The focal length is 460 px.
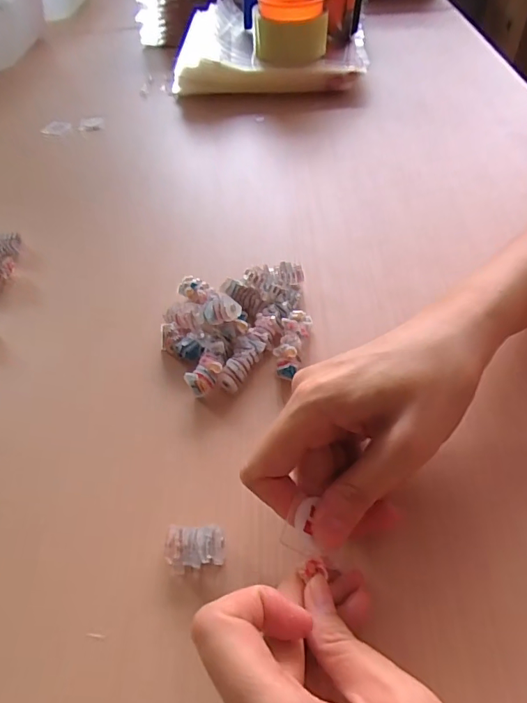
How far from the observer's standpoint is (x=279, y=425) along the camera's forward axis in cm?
20.2

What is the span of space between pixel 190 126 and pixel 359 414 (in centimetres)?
43.5

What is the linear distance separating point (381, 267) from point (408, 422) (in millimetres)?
203

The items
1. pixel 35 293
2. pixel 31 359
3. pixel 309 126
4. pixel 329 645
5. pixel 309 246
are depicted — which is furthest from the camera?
pixel 309 126

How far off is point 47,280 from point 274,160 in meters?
0.254

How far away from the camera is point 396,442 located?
189 mm

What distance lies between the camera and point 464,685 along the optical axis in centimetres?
18.3

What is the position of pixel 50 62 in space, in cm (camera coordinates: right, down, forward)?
(-33.4, -45.4, 72.6)

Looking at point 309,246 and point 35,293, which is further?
point 309,246

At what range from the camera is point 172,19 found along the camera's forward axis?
0.671 meters

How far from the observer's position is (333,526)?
0.659 ft

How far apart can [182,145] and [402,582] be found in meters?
0.468

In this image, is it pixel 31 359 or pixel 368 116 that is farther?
pixel 368 116

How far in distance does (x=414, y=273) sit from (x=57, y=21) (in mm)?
795

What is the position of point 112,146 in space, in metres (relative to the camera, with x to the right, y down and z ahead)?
(-0.172, -0.234, 0.528)

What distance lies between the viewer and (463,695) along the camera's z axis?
180 mm

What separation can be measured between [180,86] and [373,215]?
0.304 m

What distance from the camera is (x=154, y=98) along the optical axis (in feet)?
1.868

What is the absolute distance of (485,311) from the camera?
210 millimetres

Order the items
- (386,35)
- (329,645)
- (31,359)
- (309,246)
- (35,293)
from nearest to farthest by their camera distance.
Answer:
1. (329,645)
2. (31,359)
3. (35,293)
4. (309,246)
5. (386,35)

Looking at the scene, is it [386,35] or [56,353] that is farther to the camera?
[386,35]

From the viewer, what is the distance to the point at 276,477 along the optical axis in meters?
0.202

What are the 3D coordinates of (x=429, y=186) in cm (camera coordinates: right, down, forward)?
(15.6, -15.5, 43.4)
